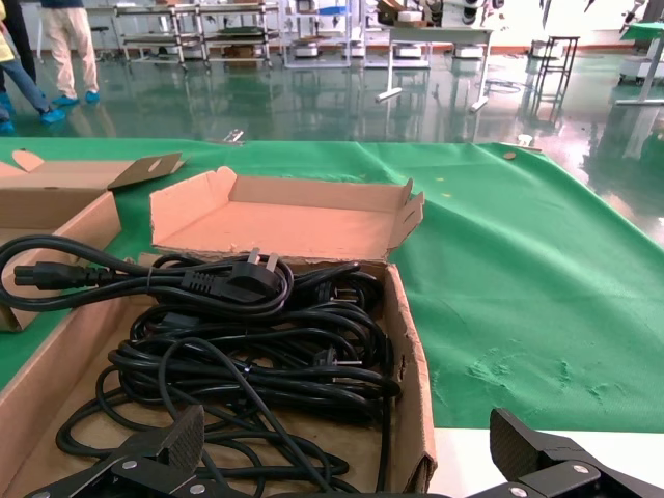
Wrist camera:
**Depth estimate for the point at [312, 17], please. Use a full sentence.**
The scene depth at the point at [312, 17] is 4.20 m.

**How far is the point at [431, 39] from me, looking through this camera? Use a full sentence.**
The distance between the camera and the point at [431, 39] comes out to 2.66 m.

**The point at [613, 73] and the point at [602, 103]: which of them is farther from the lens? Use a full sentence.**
Out of the point at [613, 73] and the point at [602, 103], the one further from the camera is the point at [613, 73].

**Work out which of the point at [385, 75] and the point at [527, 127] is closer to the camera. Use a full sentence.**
Between the point at [527, 127] and the point at [385, 75], the nearer to the camera turns out to be the point at [527, 127].

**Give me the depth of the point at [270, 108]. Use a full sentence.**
The point at [270, 108] is at a depth of 3.24 m.

